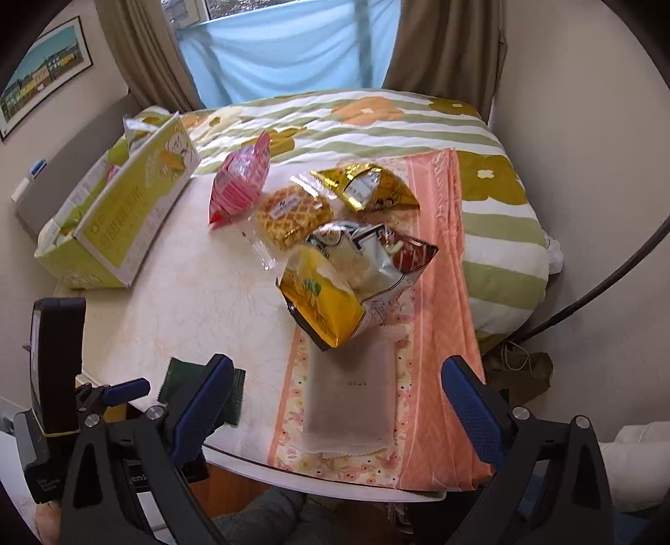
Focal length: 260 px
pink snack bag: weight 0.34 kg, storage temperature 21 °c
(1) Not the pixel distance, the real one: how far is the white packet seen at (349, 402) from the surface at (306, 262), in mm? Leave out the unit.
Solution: 103
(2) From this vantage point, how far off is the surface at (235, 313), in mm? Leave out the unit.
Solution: 250
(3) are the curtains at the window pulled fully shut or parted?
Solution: the brown curtains are parted, one on each side.
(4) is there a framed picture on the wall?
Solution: yes, on the left wall
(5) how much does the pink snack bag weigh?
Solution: 0.34 kg
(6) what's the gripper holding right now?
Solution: it isn't holding anything.
